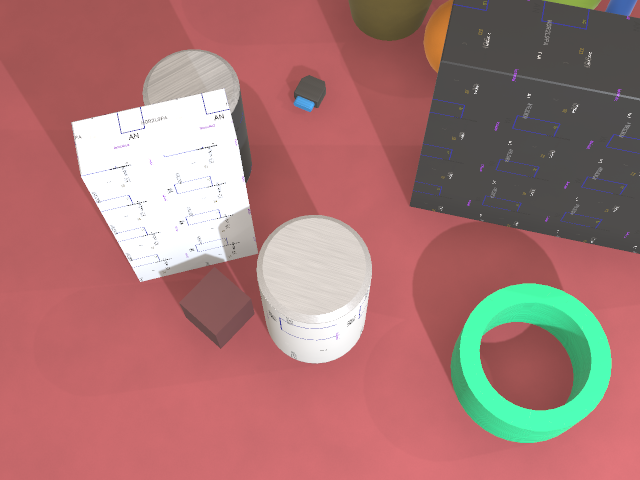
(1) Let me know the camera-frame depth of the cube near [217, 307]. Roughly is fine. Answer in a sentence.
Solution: By my estimate, the cube near [217, 307] is 65 cm from the camera.
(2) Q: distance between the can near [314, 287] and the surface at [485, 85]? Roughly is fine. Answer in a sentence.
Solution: A straight line from the can near [314, 287] to the surface at [485, 85] would be 16 cm long.
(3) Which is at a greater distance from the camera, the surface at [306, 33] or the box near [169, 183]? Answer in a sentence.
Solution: Between the surface at [306, 33] and the box near [169, 183], the greater distance from the camera belongs to the surface at [306, 33].
